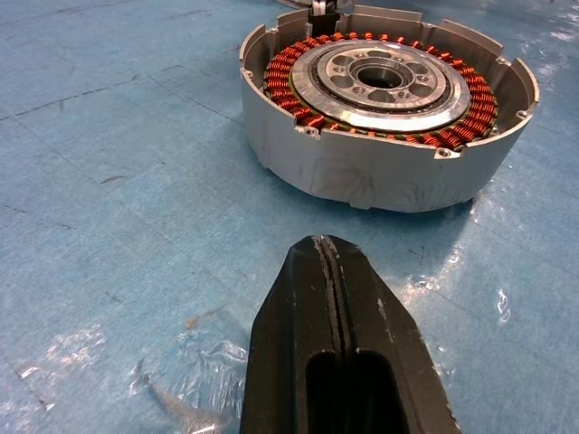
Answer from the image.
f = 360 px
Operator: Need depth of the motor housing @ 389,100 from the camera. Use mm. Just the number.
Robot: 119
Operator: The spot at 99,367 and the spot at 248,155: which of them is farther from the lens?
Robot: spot at 248,155
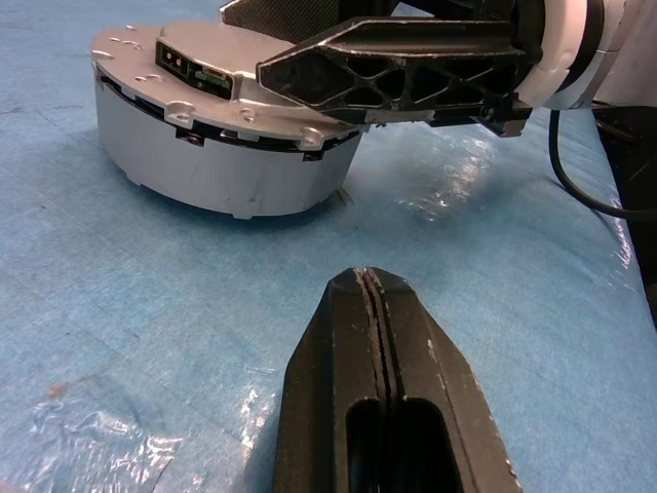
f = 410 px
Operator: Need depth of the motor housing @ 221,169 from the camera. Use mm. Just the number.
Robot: 116
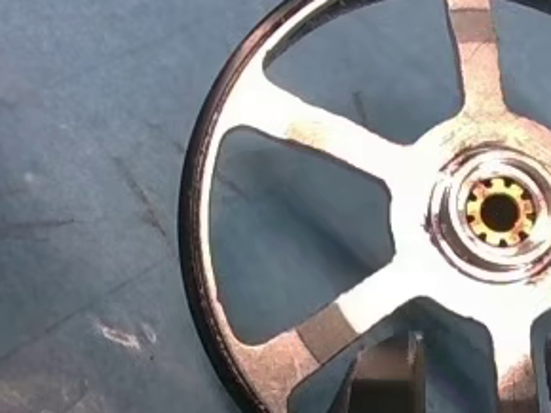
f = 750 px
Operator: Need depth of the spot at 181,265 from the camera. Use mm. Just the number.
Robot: 112
